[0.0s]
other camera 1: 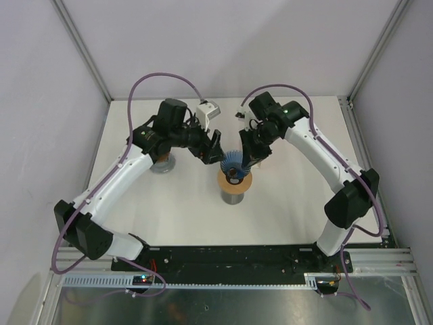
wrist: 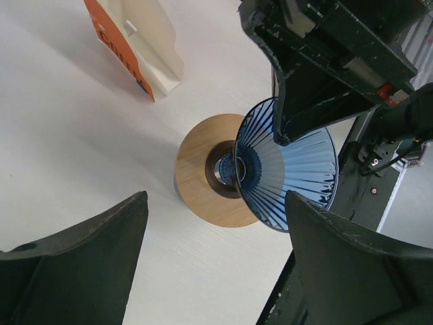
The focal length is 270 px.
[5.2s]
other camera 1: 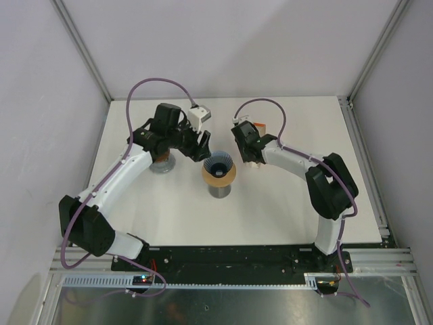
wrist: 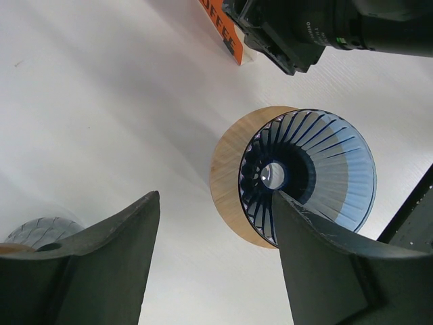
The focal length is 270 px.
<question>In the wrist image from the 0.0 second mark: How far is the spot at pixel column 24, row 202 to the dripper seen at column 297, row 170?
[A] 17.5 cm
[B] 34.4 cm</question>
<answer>B</answer>
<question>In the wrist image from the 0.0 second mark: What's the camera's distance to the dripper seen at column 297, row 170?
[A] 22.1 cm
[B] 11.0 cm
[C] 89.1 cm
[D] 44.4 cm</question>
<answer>A</answer>
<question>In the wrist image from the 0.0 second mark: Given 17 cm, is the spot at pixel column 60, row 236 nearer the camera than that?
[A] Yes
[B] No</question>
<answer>A</answer>
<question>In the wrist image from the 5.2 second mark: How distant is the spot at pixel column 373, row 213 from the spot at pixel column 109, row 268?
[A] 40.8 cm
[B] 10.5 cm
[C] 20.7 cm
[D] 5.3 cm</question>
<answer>A</answer>
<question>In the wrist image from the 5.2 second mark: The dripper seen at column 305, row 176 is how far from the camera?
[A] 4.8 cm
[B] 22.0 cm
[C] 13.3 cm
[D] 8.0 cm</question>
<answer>B</answer>
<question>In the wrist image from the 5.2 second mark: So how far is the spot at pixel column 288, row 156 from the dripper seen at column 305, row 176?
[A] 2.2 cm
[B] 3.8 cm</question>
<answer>A</answer>
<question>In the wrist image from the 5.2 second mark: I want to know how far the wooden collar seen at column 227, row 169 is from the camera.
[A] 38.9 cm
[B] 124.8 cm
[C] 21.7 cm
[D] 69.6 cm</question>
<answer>C</answer>
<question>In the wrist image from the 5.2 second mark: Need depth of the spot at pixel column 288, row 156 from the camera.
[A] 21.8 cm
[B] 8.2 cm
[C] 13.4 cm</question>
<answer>A</answer>
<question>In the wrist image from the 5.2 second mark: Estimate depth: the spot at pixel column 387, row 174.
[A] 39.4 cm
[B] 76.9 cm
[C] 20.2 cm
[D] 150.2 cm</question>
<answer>A</answer>
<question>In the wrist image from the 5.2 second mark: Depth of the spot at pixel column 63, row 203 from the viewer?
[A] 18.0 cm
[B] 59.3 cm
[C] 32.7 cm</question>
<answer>C</answer>
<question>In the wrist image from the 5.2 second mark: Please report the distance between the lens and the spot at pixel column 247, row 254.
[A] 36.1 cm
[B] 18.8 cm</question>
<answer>A</answer>
